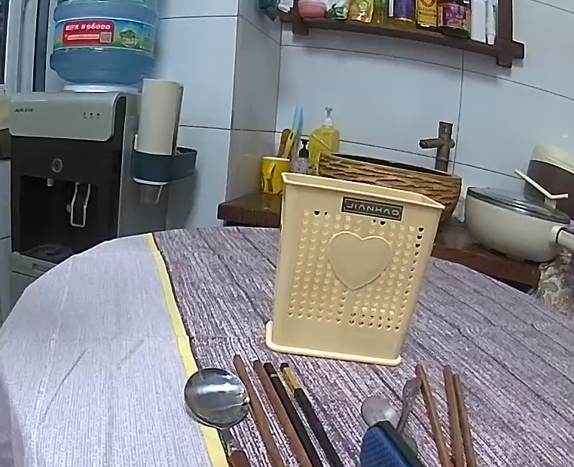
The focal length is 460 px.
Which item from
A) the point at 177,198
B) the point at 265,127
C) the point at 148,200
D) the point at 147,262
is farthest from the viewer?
the point at 265,127

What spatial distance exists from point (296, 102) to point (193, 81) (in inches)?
16.97

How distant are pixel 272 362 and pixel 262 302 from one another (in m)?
0.134

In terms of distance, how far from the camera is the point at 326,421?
31.5cm

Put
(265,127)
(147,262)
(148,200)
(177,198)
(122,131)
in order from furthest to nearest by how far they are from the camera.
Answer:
(265,127), (177,198), (148,200), (122,131), (147,262)

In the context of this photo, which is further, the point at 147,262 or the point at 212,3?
the point at 212,3

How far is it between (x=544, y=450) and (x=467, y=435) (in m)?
0.078

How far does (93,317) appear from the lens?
410 mm

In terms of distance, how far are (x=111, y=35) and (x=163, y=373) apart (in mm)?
850

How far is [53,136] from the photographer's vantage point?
91.8 cm

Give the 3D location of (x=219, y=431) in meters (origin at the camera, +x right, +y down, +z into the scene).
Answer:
(-0.041, 0.130, 0.283)

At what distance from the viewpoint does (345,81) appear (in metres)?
1.406

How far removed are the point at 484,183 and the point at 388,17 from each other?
0.567 meters

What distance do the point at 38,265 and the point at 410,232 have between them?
3.034 ft

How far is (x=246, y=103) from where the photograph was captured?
120.5cm

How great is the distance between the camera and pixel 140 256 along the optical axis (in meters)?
0.593

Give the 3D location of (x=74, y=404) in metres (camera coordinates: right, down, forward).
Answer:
(-0.143, 0.116, 0.276)

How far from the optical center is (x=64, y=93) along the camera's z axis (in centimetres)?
90.9

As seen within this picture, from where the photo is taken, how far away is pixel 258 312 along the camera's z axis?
0.489m

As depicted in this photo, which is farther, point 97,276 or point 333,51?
point 333,51

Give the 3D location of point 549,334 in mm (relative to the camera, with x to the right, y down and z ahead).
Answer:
(376, 121, 562)

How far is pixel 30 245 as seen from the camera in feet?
3.348

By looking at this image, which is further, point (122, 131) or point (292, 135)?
point (292, 135)
